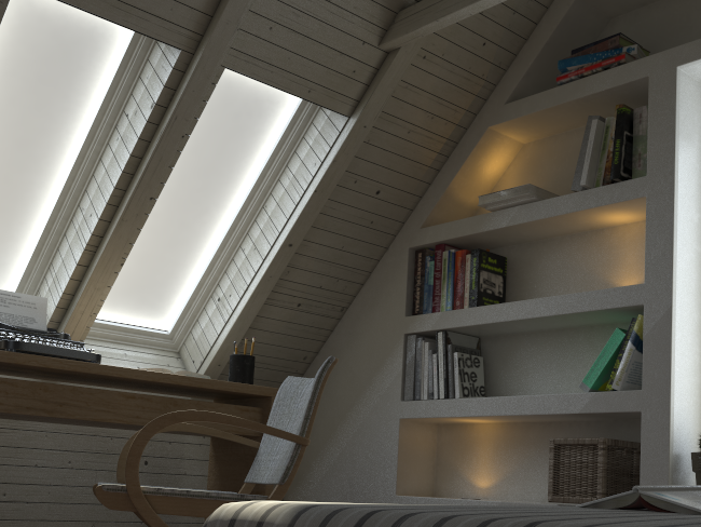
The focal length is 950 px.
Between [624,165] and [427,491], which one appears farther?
[427,491]

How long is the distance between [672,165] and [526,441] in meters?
1.07

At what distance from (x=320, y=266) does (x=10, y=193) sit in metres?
1.11

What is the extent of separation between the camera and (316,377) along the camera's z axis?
2314 millimetres

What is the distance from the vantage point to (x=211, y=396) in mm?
3448

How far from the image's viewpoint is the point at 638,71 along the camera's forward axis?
9.83 feet

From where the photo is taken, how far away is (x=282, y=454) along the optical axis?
2.44 m

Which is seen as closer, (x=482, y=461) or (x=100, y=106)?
(x=100, y=106)

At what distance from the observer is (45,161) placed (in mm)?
3200

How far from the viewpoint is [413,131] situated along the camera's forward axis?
342cm

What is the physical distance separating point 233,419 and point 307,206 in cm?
130

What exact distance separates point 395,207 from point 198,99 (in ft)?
3.13

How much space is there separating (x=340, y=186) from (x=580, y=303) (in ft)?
3.21

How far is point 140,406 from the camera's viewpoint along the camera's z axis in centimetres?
303

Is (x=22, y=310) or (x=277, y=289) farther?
(x=277, y=289)

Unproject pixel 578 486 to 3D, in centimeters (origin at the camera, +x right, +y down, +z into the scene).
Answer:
(69, 67, 279)

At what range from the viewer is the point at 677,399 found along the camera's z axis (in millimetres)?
2681

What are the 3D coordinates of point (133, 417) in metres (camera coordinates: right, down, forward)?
(-0.69, 0.49, 3.01)

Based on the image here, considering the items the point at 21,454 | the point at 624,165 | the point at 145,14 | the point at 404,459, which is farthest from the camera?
the point at 404,459

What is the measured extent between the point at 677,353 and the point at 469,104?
1229 mm

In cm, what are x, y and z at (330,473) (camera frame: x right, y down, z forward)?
(-8, 84, 373)

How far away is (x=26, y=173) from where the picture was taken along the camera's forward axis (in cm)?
320

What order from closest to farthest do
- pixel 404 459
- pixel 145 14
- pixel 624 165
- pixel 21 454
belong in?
1. pixel 145 14
2. pixel 624 165
3. pixel 21 454
4. pixel 404 459
